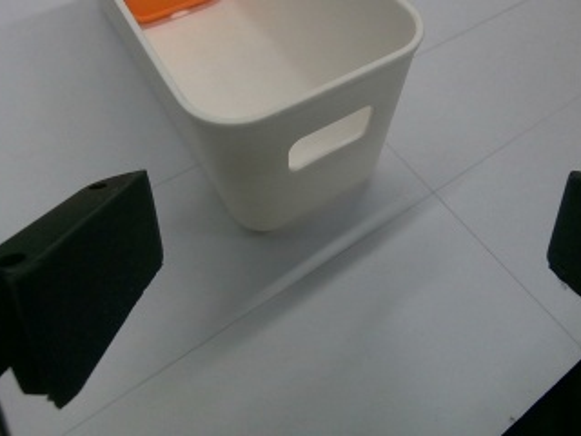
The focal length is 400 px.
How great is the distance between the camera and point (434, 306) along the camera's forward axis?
187 mm

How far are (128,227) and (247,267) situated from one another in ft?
0.408

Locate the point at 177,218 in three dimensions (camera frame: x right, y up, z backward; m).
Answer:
(-0.060, -0.001, -0.218)

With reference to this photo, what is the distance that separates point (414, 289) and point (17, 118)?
258 millimetres

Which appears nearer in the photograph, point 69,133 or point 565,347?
point 565,347

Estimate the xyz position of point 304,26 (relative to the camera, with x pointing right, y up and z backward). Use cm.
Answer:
(0.9, 11.4, -23.4)

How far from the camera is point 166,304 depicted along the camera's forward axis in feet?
0.643

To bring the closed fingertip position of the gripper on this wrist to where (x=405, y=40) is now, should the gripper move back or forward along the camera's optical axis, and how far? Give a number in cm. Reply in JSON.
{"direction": "forward", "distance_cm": 4.9}

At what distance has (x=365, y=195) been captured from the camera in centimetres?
21.9

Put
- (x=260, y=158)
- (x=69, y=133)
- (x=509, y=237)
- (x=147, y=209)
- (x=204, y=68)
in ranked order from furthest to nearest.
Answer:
(x=204, y=68) → (x=69, y=133) → (x=509, y=237) → (x=260, y=158) → (x=147, y=209)

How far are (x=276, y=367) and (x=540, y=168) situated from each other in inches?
7.41

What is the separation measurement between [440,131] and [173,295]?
0.591 ft

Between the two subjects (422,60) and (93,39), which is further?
(93,39)

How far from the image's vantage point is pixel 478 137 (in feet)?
0.769

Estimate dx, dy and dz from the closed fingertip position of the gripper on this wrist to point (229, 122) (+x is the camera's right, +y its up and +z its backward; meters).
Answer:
(-0.034, 0.025, -0.018)

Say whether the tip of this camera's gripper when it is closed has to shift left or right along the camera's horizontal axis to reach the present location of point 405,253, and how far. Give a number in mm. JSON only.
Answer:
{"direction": "right", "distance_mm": 45}

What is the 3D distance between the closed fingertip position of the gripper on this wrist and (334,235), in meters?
0.103

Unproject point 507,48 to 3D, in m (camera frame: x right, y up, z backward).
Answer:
(0.158, 0.124, -0.271)

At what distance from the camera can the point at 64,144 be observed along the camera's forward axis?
247 mm

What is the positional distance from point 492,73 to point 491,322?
0.175 metres

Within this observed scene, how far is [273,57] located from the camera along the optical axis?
0.892 feet

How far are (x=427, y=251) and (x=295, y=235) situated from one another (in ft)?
0.230

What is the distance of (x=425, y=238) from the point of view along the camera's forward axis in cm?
20.5

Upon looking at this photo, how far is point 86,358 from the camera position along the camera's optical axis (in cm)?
6.9

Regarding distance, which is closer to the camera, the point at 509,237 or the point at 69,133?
the point at 509,237

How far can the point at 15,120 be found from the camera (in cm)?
25.8

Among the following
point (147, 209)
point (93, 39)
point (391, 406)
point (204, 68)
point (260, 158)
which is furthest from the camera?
point (93, 39)
